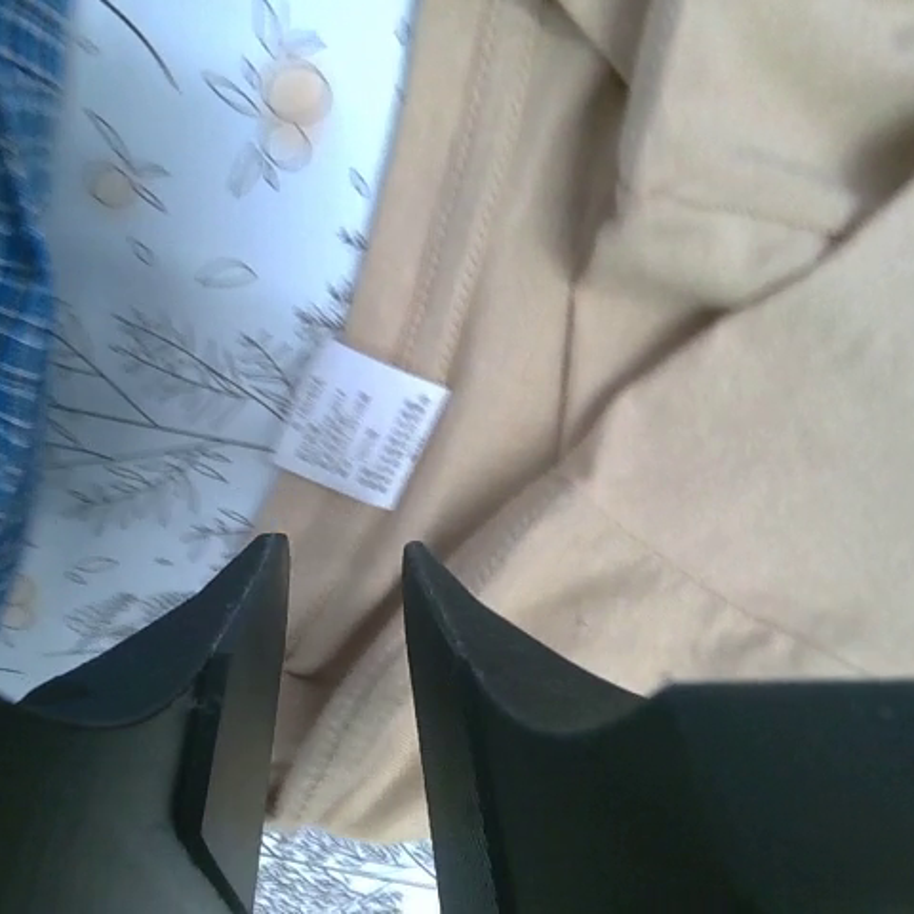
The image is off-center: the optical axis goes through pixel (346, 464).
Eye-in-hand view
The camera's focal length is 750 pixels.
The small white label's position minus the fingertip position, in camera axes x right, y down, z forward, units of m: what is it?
(0.005, -0.028, 0.015)

